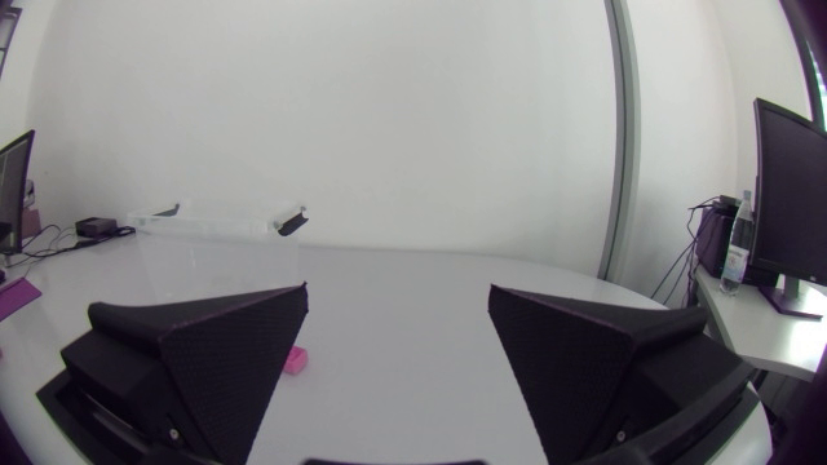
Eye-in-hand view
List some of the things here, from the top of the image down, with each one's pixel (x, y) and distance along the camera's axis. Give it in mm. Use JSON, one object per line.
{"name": "clear plastic box", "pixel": [190, 249], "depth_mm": 334}
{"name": "pink block", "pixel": [296, 361], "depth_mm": 306}

